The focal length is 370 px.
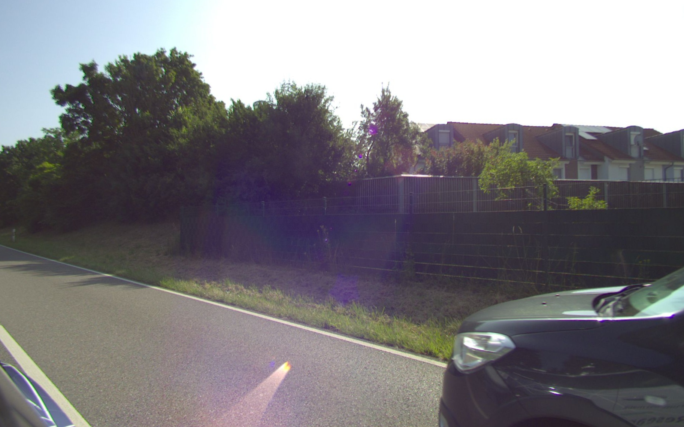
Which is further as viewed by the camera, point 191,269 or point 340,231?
point 191,269

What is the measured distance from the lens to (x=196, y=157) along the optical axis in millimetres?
19381

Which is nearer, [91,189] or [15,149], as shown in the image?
[91,189]

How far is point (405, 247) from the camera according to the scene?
7.81 meters

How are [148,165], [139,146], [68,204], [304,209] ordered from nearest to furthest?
[304,209], [148,165], [139,146], [68,204]

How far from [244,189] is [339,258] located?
354 inches

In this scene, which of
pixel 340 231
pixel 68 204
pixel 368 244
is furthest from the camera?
pixel 68 204

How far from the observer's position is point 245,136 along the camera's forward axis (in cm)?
1871

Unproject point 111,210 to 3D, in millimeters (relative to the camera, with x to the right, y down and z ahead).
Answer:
(-16949, -190, 27083)

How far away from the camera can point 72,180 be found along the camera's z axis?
98.9ft

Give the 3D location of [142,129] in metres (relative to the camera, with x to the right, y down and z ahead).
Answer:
(-15.21, -6.23, 28.06)

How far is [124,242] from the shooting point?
20.6 m

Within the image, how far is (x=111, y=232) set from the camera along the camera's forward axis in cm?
2456

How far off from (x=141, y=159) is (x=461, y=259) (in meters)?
20.8

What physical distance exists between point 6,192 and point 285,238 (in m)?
60.4

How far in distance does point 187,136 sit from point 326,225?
14192mm

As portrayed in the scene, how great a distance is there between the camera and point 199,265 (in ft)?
38.8

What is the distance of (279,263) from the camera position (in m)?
10.4

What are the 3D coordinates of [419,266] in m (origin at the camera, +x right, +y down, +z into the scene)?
(1.60, 1.06, 7.77)

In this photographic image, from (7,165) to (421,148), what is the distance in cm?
5855

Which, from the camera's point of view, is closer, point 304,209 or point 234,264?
point 234,264

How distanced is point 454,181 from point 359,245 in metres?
10.2

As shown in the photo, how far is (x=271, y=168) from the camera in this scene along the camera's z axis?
17.9 metres
